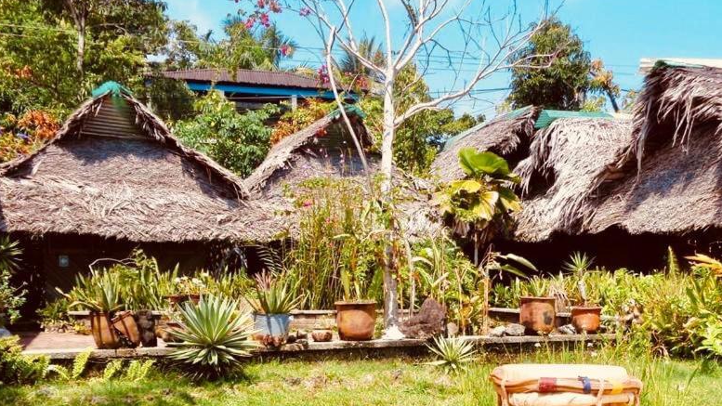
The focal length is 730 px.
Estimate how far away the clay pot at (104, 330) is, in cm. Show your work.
Opposite edges: (98, 311), (108, 349)
Real span ~ 37.8 cm
Span in pixels = sqrt((108 - 98)**2 + (349 - 311)**2) = 39 px
Depth = focal length * real span / span in pixels = 730 * 37.8 / 39 = 707.5 cm
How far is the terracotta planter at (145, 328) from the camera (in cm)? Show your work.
Opposite edges: (144, 310), (148, 347)
Real span ~ 37.2 cm
Span in pixels = sqrt((148 - 144)**2 + (347 - 310)**2) = 37 px
Depth = focal length * real span / span in pixels = 730 * 37.2 / 37 = 733.9 cm
